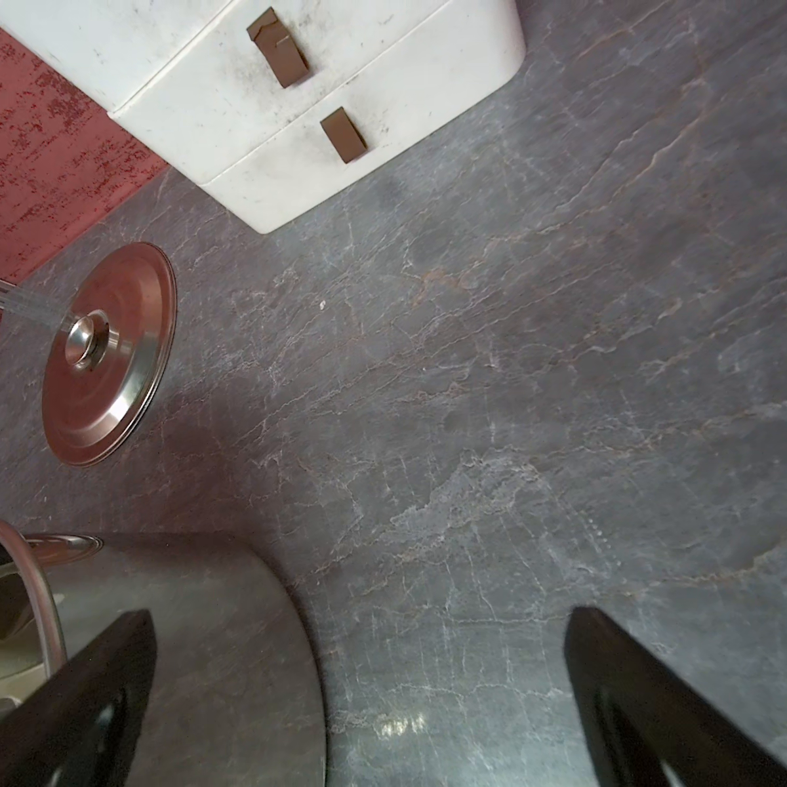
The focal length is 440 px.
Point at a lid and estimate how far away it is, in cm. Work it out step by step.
Location: (109, 351)
Edges: (61, 460), (157, 248)
Size in pixels = sqrt((157 - 61)**2 + (460 - 248)**2) = 233 px
True size ~ 26.0 cm
Distance from the camera = focal length * true size / size in pixels = 440 * 26.0 / 233 = 49.1 cm
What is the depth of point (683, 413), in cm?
22.4
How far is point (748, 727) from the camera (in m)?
0.186
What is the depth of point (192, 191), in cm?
52.7
